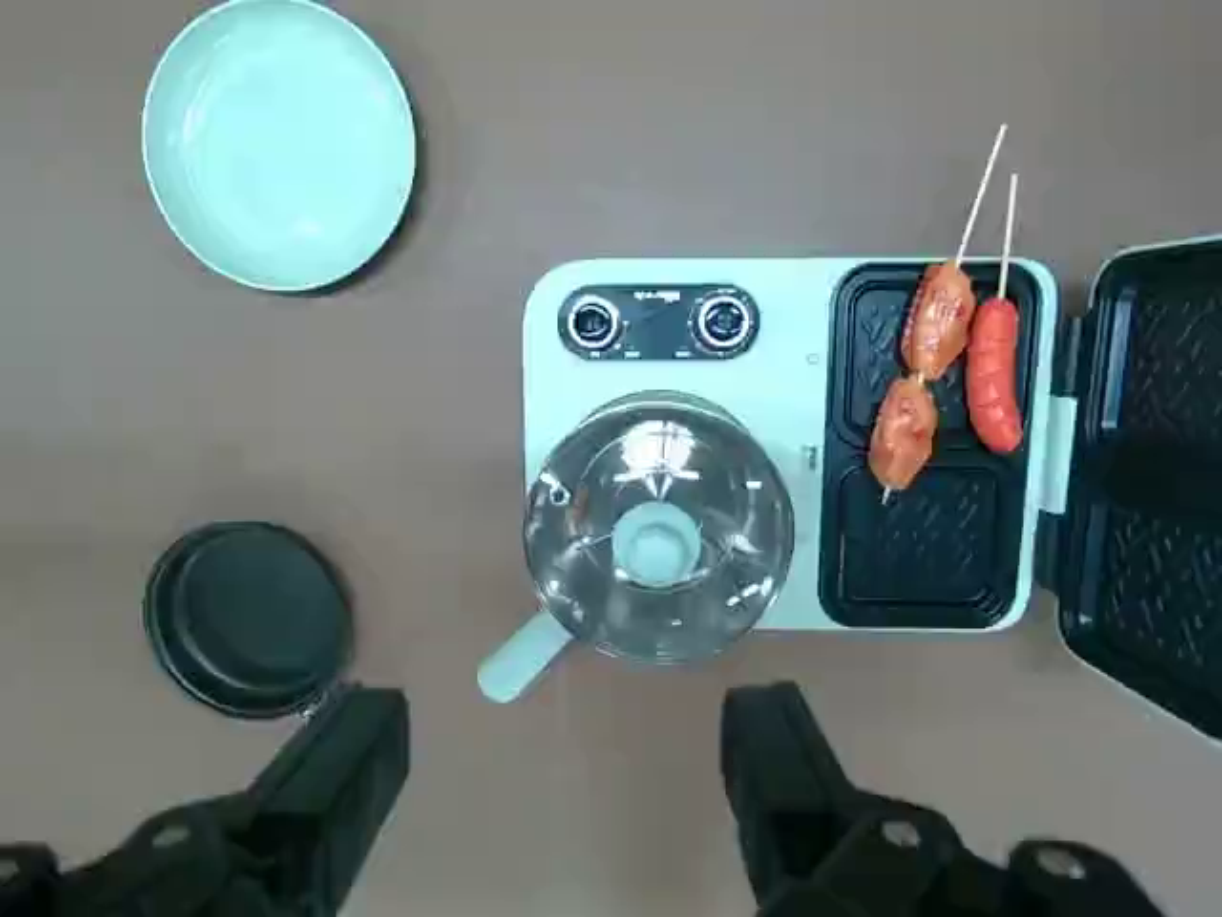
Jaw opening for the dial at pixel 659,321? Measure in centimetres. 5.1 centimetres
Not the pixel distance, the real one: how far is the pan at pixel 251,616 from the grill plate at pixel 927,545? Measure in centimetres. 52.7 centimetres
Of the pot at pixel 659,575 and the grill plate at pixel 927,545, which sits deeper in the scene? the grill plate
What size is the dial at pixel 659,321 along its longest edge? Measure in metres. 0.133 metres
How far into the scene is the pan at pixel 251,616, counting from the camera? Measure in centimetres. 59.9 centimetres
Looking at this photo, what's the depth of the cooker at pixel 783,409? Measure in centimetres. 50.2 centimetres
